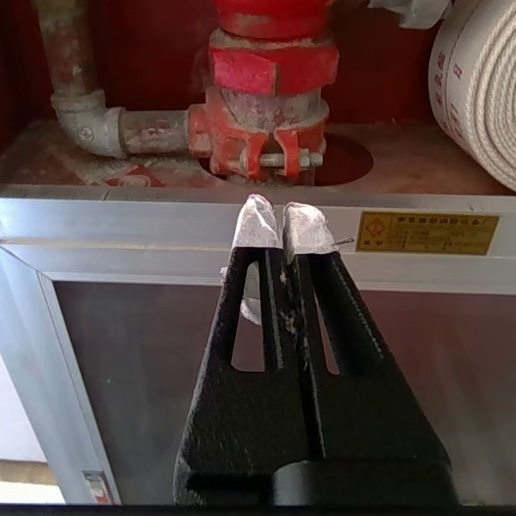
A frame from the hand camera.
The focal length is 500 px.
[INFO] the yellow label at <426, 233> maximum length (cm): 9
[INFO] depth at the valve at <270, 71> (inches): 13
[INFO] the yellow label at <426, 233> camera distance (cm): 35
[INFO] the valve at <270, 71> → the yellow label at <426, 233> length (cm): 15
